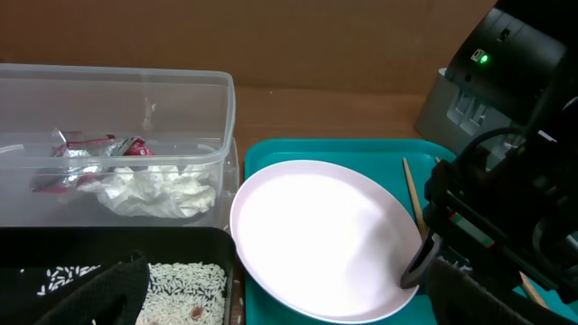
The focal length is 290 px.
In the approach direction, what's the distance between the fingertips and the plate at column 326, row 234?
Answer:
0.166 m
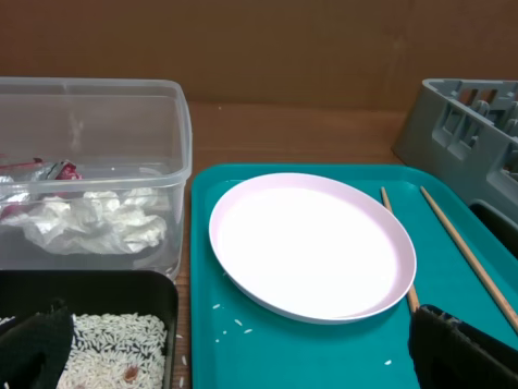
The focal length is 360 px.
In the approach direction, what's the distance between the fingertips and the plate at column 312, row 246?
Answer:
0.207 m
